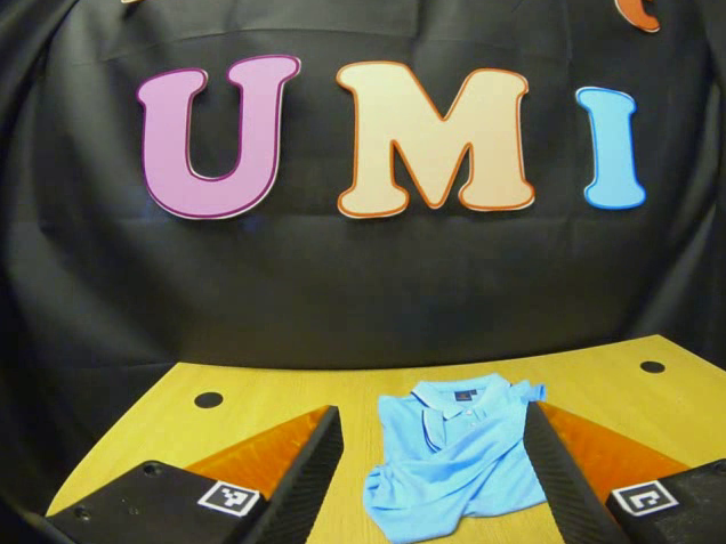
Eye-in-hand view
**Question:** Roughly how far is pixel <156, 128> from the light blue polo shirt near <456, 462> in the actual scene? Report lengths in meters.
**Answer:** 0.742

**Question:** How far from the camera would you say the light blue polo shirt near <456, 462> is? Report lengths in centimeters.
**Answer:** 37.2

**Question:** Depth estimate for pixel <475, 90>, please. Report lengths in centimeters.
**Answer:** 52.8

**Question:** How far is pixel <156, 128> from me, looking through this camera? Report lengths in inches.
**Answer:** 21.1

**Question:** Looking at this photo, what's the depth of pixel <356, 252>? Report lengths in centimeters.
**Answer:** 59.5

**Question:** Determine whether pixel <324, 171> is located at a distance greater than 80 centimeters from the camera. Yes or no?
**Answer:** no

